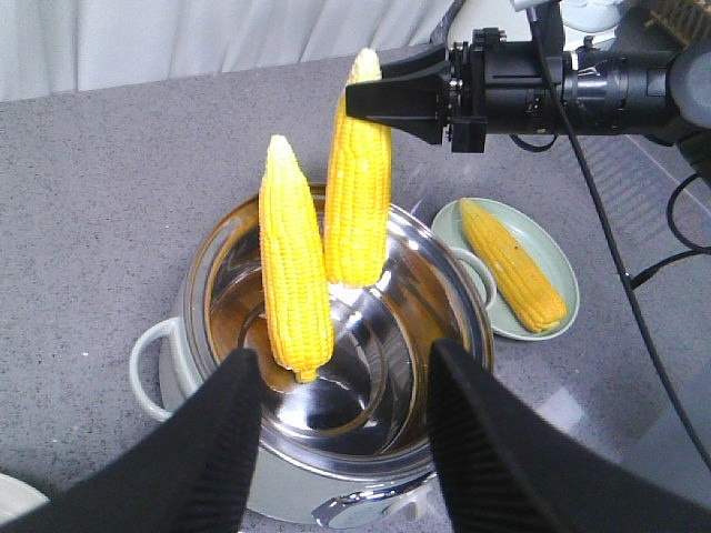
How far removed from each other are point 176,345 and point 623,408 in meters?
0.519

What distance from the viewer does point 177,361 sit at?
350 millimetres

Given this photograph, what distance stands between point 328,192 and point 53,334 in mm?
257

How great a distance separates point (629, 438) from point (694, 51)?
43.4 cm

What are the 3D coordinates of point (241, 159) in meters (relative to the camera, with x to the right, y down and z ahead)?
(-0.121, -0.100, 0.652)

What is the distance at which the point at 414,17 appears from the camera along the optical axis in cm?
88.2

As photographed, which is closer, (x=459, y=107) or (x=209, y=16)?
(x=459, y=107)

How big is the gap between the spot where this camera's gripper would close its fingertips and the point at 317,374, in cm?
36.4

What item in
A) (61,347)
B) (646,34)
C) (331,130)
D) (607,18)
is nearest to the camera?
(61,347)

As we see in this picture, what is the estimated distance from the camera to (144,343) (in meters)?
0.349

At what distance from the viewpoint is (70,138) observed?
22.90 inches

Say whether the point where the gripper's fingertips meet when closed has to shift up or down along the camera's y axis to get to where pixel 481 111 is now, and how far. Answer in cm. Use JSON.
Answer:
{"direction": "up", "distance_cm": 11.5}

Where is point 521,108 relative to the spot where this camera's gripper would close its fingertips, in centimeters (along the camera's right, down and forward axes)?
(11.3, -11.6, 23.0)

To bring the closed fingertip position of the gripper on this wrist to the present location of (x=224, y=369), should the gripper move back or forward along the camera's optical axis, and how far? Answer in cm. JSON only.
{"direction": "back", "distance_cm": 1.8}

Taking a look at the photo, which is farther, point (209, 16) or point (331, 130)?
point (331, 130)

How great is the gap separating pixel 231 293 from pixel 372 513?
0.630ft

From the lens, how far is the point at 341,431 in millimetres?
440

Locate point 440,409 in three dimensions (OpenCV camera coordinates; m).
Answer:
(0.019, 0.032, 0.108)

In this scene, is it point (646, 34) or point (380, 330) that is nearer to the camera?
point (380, 330)

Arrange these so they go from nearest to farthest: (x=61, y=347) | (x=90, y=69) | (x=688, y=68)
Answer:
(x=688, y=68) → (x=61, y=347) → (x=90, y=69)

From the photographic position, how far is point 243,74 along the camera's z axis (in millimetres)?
748

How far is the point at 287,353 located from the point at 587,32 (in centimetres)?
67.8

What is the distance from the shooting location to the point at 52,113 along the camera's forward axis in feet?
1.946

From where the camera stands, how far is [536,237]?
714 millimetres

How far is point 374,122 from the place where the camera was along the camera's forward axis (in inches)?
15.28

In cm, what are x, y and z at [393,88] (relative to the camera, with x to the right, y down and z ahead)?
(3.4, -10.5, 37.3)

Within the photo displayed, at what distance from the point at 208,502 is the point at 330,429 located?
15.48 inches
